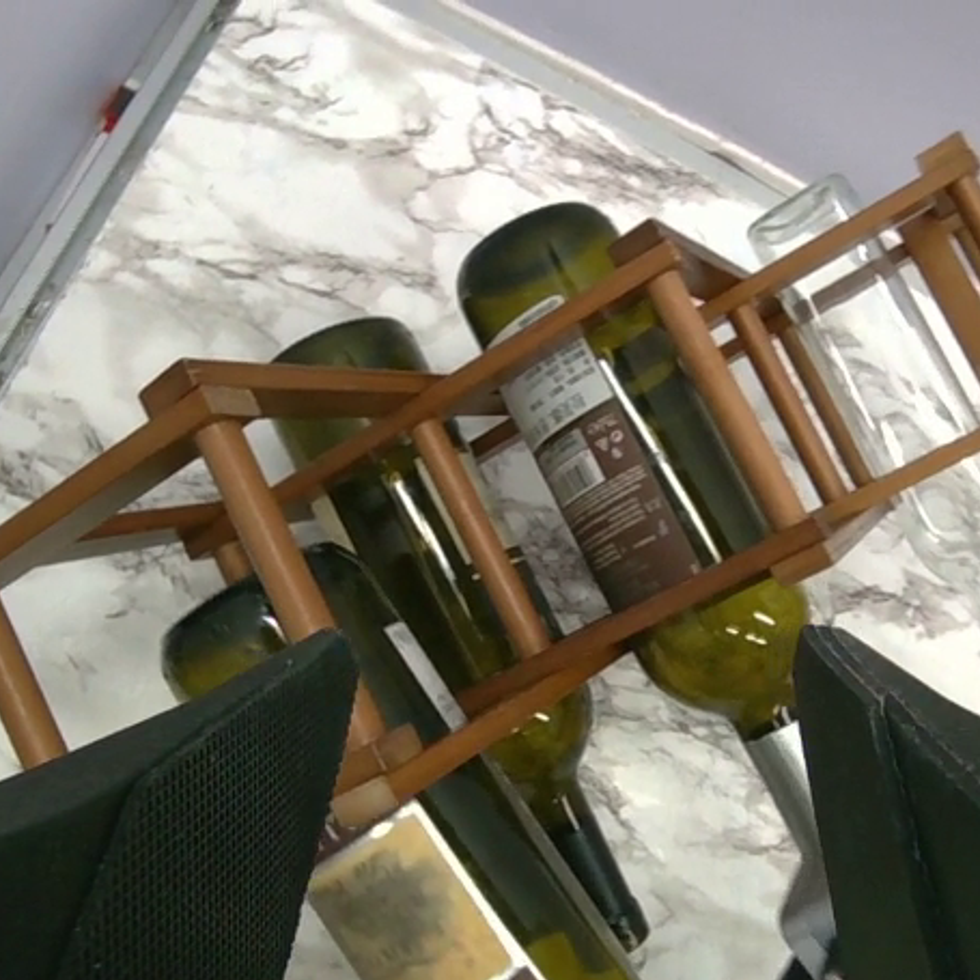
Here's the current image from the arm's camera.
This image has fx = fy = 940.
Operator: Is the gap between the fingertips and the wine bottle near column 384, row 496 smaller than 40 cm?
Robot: yes
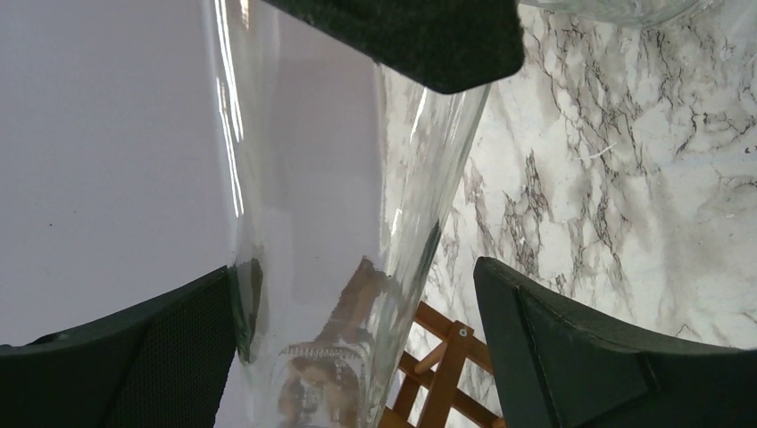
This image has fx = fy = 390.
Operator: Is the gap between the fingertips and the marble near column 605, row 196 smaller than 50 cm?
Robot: yes
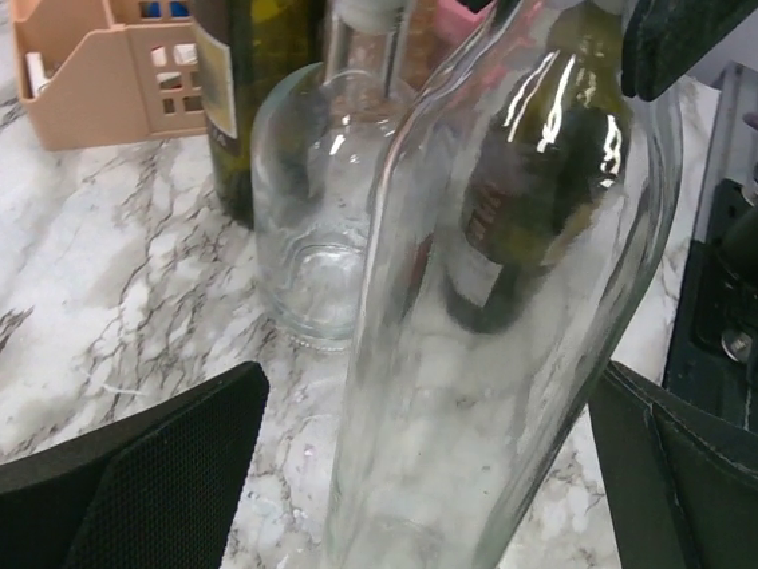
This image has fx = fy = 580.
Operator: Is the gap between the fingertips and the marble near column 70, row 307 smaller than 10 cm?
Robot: no
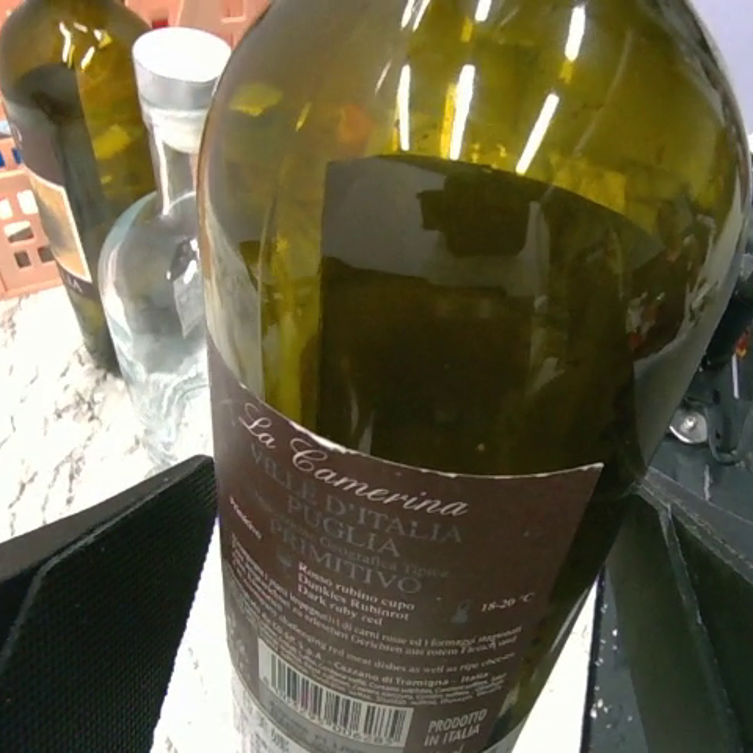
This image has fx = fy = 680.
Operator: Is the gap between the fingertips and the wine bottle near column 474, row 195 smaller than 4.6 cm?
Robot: no
